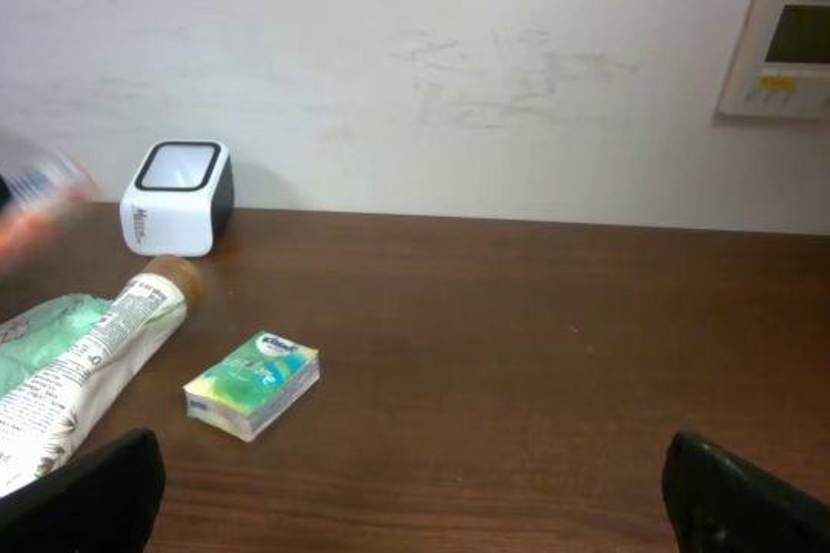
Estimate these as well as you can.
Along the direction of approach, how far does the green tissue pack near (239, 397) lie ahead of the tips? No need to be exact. Still 17 cm.
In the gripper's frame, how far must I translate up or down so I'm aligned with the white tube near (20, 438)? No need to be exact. The up/down offset of the white tube near (20, 438) from the tool axis, in the gripper frame, is 12 cm down.
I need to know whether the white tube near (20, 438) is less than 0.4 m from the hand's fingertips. yes
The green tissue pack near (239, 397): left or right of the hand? Looks like left.
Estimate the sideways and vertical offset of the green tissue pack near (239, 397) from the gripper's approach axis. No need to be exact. You'd move 10 cm to the left and 12 cm down.
